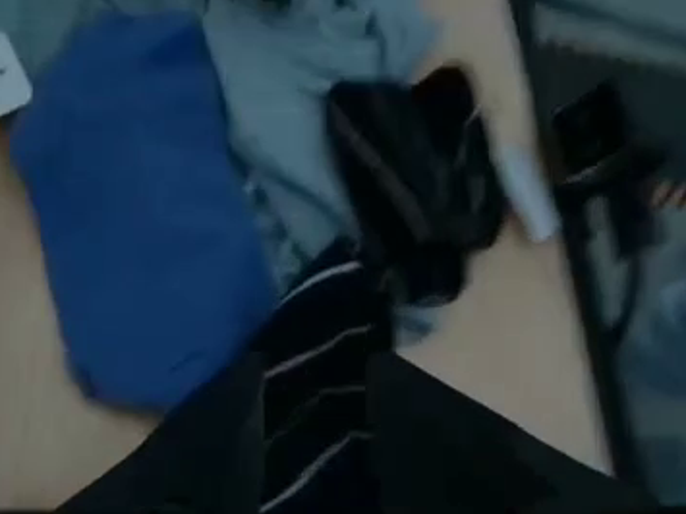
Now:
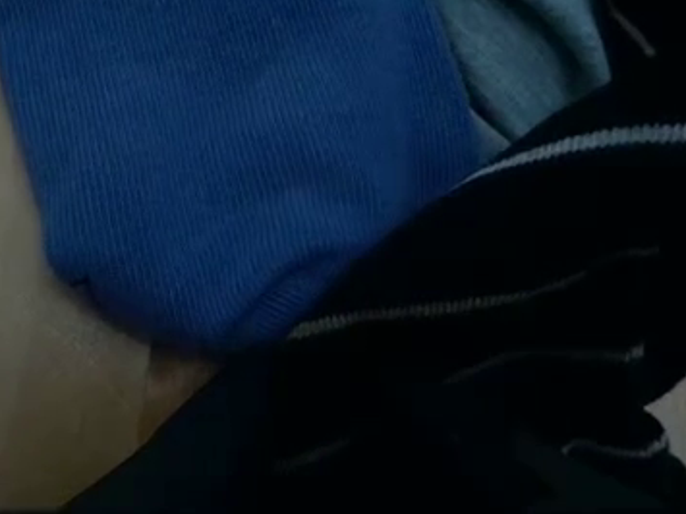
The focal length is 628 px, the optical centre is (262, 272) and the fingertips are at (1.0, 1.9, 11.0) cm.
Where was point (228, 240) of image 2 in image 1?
[159, 346]
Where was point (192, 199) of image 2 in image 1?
[142, 328]
